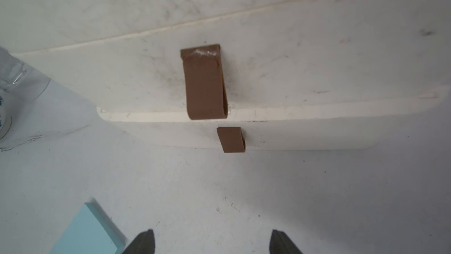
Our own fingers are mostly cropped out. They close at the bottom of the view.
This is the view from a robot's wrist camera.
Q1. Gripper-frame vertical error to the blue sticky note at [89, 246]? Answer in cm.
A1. 12.4 cm down

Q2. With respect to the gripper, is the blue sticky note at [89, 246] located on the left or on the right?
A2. left

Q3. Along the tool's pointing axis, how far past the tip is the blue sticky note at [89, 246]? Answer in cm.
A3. approx. 8.2 cm

